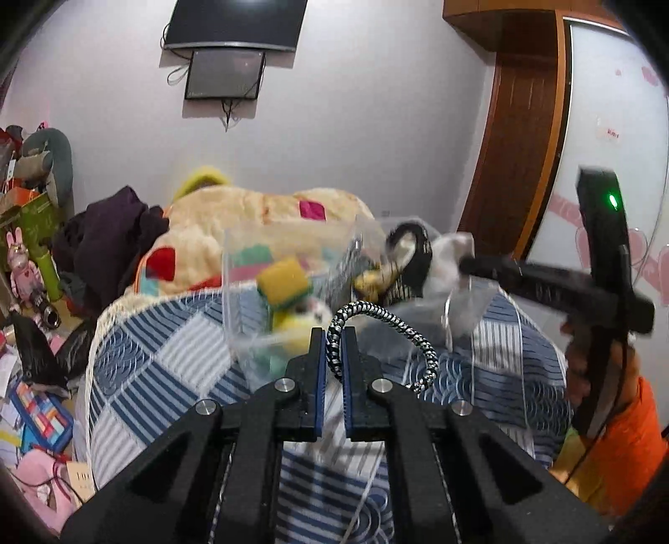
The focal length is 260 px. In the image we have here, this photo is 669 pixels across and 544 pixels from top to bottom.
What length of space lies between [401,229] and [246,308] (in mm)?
189

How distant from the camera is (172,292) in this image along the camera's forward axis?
0.470m

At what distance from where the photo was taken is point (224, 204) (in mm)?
670

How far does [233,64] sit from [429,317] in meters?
1.440

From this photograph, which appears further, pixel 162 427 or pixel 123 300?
pixel 123 300

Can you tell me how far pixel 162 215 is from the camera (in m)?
0.646

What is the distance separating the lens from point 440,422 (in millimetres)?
66

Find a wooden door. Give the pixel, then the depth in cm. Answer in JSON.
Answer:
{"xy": [518, 146], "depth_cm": 152.7}

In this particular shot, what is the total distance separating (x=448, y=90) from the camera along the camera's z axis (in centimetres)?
154.5

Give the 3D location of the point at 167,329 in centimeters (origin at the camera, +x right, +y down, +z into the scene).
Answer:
(-18.0, 6.3, 22.8)

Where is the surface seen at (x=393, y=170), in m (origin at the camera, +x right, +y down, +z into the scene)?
(0.431, -0.741, 1.767)

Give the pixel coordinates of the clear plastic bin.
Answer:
(251, 293)

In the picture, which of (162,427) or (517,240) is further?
(517,240)

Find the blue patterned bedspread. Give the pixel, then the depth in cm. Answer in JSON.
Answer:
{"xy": [167, 368], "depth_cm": 19.1}

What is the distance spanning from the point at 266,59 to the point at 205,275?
128.4cm

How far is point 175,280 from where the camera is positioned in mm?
487

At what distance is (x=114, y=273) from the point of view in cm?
43.0

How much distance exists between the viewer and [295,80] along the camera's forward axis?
116.4cm

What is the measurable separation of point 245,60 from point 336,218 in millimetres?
1043

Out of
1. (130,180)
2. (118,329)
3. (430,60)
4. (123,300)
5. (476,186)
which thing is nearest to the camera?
(118,329)
